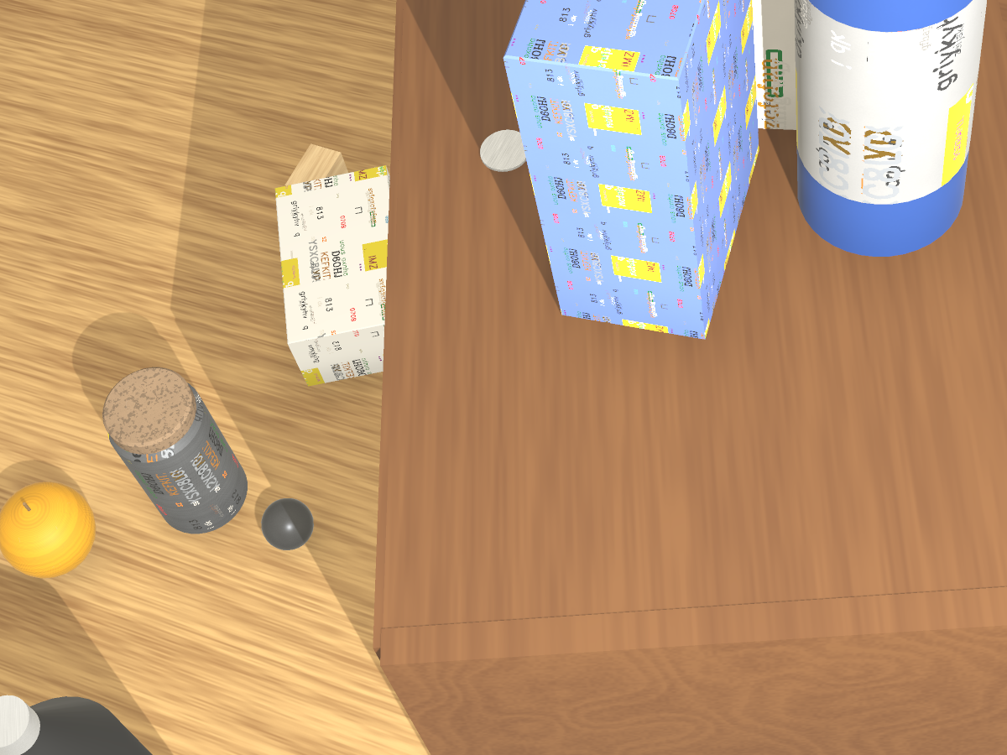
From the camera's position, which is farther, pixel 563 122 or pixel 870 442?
pixel 870 442

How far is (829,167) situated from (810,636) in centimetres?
20.3

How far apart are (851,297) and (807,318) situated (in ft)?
0.073

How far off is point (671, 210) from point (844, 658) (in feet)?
0.653

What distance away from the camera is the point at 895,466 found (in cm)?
73.3

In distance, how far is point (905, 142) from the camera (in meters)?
0.719

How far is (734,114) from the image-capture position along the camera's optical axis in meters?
0.751

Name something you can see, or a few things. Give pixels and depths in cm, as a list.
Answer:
- box [637,150]: 67.4 cm
- coin [503,151]: 85.2 cm

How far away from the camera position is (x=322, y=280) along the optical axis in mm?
1376

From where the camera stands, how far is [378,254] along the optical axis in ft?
4.531

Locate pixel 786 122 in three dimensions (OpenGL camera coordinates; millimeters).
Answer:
(136, 122, -829)

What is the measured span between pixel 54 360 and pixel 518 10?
70.0 cm

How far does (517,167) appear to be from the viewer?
2.780ft

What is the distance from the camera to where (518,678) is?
0.735 metres

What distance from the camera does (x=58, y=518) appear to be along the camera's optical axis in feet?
4.276

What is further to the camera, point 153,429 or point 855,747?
point 153,429

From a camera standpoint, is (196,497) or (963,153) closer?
(963,153)

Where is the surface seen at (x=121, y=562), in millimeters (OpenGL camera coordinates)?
(-298, -144, -1348)
